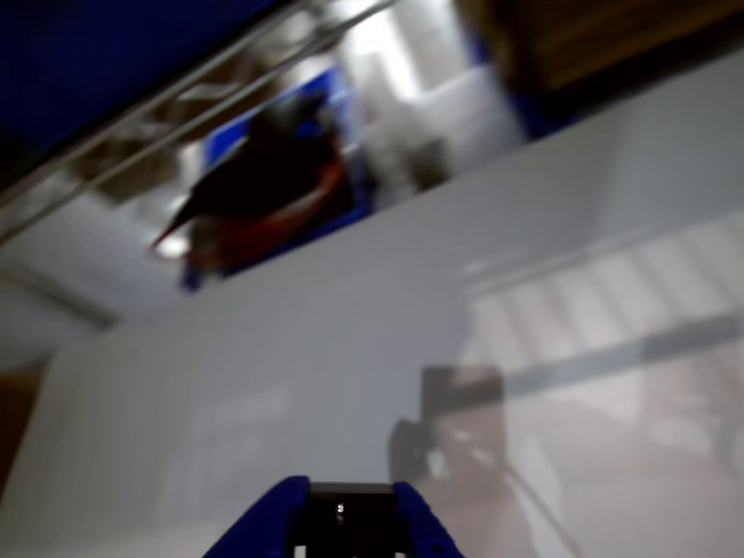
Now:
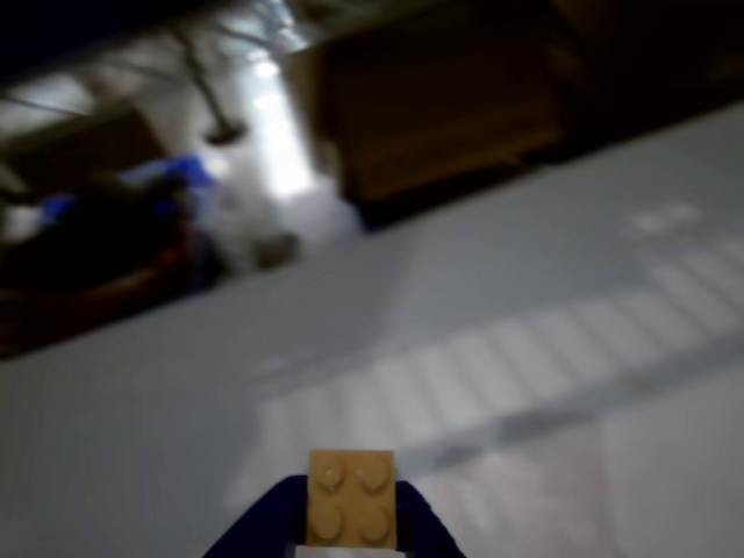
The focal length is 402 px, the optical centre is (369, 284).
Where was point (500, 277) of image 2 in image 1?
[738, 157]
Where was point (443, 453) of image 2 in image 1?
[684, 343]
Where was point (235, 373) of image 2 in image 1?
[439, 275]
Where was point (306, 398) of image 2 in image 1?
[518, 295]
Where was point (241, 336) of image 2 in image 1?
[436, 242]
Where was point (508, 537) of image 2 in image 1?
out of view
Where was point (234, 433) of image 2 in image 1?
[451, 326]
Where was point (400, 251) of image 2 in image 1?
[604, 139]
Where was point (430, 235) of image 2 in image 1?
[640, 117]
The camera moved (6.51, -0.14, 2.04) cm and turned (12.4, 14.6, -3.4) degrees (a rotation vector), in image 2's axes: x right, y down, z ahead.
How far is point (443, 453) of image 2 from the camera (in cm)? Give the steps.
Same point in image 1: (684, 343)
Lens distortion: small
With the camera's turn undone = (684, 343) rotated by (-12.4, -14.6, 3.4) degrees = (550, 435)
Disparity in x = 550 − 443 = 107 px
Pixels from centre = 550 − 369 = 181 px
Depth = (focal length × move right − pixels from centre × move ahead) ÷ disparity = (402 × 6.51 − 181 × 2.04) ÷ 107 = (2617.02 − 369.24) ÷ 107 = 2247.78 ÷ 107 = 21.0 cm
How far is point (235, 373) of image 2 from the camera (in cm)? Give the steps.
Same point in image 1: (439, 275)
Lens distortion: small
With the camera's turn undone = (439, 275) rotated by (-12.4, -14.6, 3.4) degrees = (334, 364)
Disparity in x = 334 − 235 = 99 px
Pixels from centre = 334 − 369 = -35 px
Depth = (focal length × move right − pixels from centre × move ahead) ÷ disparity = (402 × 6.51 − (-35) × 2.04) ÷ 99 = (2617.02 − (-71.4)) ÷ 99 = 2688.42 ÷ 99 = 27.2 cm
